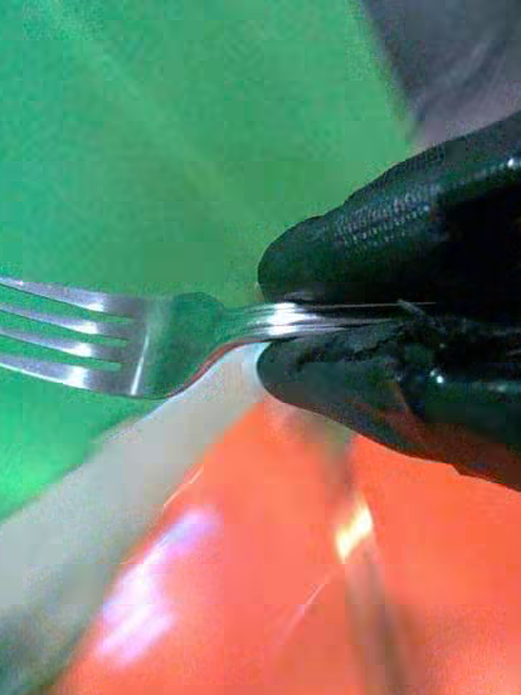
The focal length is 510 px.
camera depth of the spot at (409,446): 6 centimetres
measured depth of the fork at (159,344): 11 centimetres
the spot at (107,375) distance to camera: 11 centimetres
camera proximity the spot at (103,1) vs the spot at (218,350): The spot at (218,350)
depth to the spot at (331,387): 7 centimetres
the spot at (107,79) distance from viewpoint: 17 centimetres
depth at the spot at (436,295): 7 centimetres
